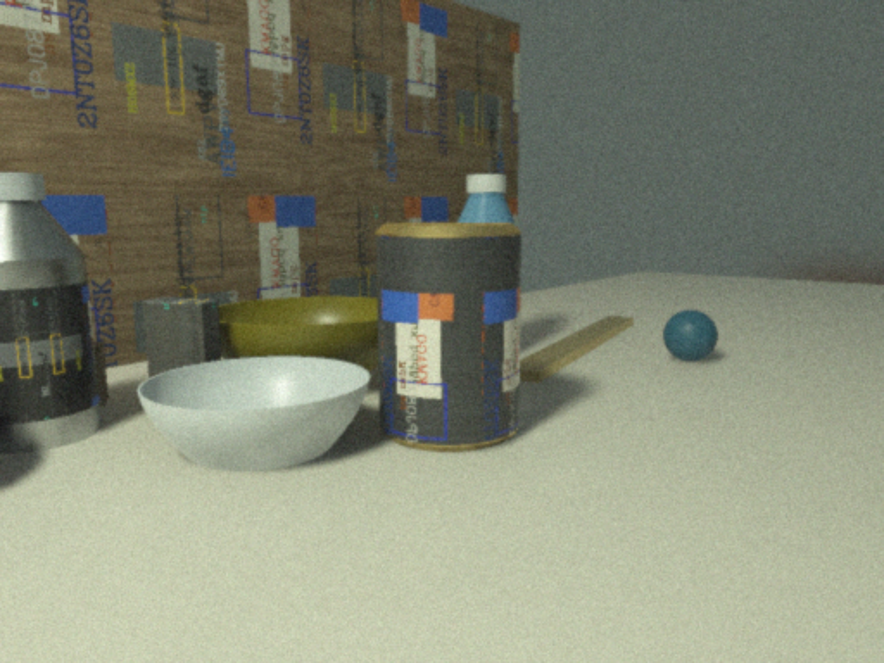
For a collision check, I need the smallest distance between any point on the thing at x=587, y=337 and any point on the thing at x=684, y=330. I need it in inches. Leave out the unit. 2.3
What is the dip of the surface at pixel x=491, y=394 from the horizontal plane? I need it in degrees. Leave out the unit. 90
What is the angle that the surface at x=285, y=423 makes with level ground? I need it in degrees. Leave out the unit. 67
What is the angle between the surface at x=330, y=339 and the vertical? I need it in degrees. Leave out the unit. 13
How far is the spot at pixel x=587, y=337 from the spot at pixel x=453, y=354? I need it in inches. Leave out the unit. 11.7
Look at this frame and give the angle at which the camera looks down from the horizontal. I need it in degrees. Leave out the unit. 10
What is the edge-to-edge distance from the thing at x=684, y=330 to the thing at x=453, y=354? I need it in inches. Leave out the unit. 7.8
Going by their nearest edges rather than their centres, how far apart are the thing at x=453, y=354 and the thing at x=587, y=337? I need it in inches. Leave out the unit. 3.4
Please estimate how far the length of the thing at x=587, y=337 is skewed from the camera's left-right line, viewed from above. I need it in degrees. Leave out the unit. 62
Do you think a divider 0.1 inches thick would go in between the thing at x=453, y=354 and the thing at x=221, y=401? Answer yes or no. Yes
